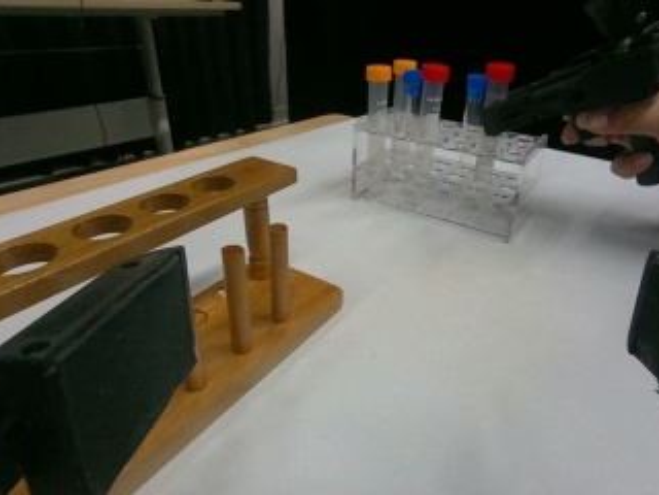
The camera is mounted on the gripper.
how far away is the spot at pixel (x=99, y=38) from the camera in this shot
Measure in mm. 1878
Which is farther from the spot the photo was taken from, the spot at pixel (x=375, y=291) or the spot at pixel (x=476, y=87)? spot at pixel (x=476, y=87)
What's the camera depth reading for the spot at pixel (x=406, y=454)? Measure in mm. 194
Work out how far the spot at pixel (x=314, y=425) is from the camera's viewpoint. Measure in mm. 207
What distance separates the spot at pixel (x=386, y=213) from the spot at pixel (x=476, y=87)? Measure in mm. 134
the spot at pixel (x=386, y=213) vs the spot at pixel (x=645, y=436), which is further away spot at pixel (x=386, y=213)
